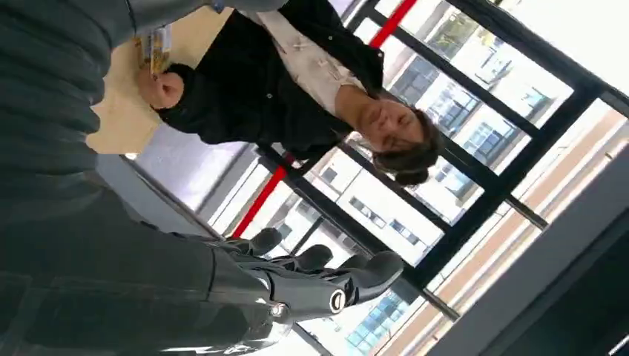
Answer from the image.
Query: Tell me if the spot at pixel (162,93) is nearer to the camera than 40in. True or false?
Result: true
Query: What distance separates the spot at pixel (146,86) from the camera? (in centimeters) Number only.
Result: 57.6
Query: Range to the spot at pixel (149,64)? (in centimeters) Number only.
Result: 55.7
